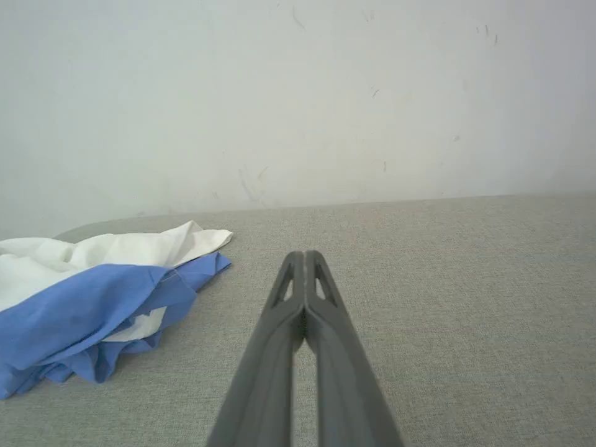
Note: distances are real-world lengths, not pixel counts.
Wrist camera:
The estimated distance from point (x=454, y=83) to point (x=102, y=186) is 656 millimeters.
The estimated distance from point (x=390, y=87) to point (x=395, y=125) is 66 millimeters.
The estimated distance from point (x=478, y=382) to point (x=64, y=177) is 702 millimeters.
The distance from the camera to point (x=390, y=87) is 482 millimeters.
The camera is separated from point (x=279, y=155) by 554 millimeters.
The scene depth at point (x=454, y=83) is 476 millimeters.
